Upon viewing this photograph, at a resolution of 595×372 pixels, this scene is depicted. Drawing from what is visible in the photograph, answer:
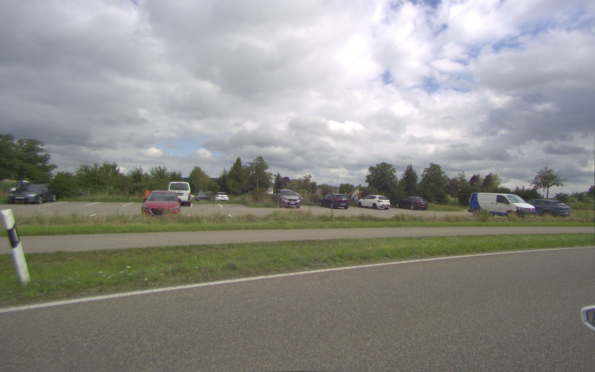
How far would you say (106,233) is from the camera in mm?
8821

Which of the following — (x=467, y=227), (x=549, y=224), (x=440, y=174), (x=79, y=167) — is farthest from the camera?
(x=79, y=167)

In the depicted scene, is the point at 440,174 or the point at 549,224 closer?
the point at 549,224

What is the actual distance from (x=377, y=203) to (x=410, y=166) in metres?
20.5

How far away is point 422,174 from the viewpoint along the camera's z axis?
123 ft

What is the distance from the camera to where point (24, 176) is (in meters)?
28.7

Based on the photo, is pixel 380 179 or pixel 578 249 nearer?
pixel 578 249

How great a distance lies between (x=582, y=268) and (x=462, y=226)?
9284 mm

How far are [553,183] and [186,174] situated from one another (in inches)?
2551

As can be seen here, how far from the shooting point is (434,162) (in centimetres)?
3693

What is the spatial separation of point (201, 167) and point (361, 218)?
46340 millimetres

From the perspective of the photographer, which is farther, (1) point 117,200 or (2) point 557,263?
(1) point 117,200

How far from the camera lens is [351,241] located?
9356 millimetres

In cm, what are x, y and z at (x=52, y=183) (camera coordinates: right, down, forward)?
(-2134, -37, 2638)

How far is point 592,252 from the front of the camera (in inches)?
299

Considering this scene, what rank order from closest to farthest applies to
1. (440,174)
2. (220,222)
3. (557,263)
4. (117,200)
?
(557,263), (220,222), (117,200), (440,174)

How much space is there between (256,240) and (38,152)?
29.9 meters

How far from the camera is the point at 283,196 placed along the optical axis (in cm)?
2778

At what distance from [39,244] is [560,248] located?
12.9 meters

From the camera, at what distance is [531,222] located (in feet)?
59.7

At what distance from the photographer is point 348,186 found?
3614 cm

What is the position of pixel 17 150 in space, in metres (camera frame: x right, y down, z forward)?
(-22.40, -2.84, 24.18)

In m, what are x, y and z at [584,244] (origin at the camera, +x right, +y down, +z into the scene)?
(8.32, 1.58, 8.91)
